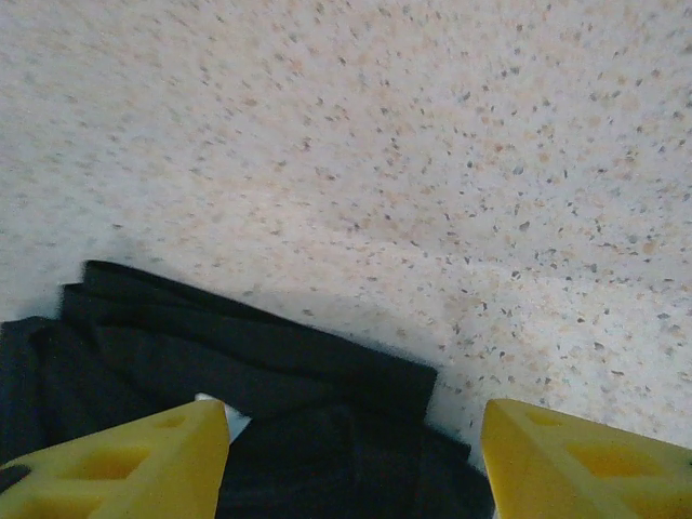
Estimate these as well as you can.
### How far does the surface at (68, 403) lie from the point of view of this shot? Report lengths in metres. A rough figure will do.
0.19 metres

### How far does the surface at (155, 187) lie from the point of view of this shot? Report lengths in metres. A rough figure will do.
0.21 metres

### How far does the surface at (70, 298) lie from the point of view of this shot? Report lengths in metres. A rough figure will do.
0.20 metres

